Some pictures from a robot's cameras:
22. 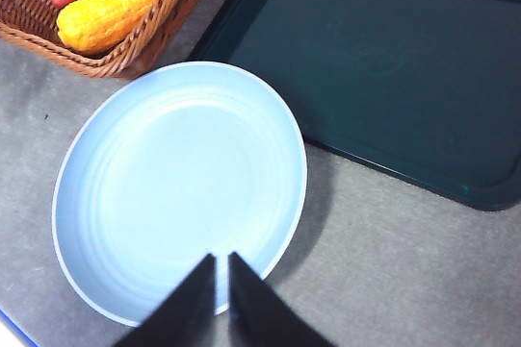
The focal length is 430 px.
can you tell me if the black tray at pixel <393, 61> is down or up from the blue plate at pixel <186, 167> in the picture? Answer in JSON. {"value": "up"}
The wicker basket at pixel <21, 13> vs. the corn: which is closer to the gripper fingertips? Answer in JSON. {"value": "corn"}
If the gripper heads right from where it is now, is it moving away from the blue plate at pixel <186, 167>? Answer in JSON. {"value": true}
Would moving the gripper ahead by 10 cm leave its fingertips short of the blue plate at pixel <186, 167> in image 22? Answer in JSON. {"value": true}
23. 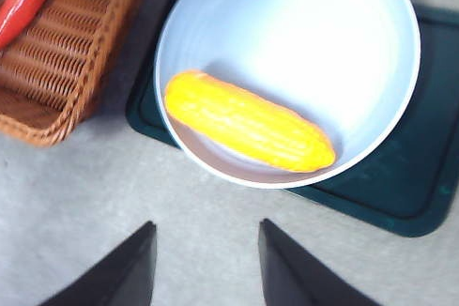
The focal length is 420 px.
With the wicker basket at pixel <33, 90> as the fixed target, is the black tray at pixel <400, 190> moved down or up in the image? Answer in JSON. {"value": "up"}
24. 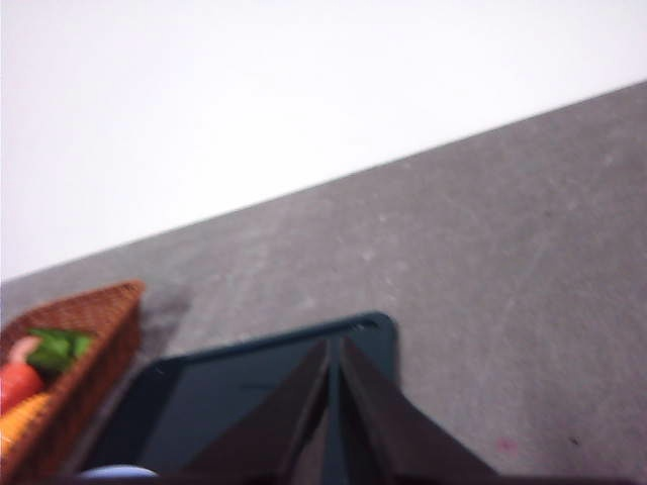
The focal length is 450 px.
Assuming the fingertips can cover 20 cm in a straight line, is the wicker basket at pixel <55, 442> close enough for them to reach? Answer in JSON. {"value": false}
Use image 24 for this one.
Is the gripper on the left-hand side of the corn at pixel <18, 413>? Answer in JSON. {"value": false}
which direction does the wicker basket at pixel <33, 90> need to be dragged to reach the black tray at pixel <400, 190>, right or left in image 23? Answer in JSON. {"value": "right"}
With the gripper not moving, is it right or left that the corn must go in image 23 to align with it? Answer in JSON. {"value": "left"}
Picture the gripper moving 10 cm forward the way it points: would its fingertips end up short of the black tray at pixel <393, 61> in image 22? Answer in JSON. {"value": true}
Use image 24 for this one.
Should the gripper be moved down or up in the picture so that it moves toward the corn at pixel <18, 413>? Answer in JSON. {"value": "down"}
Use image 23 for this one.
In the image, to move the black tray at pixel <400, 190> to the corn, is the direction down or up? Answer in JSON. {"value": "up"}
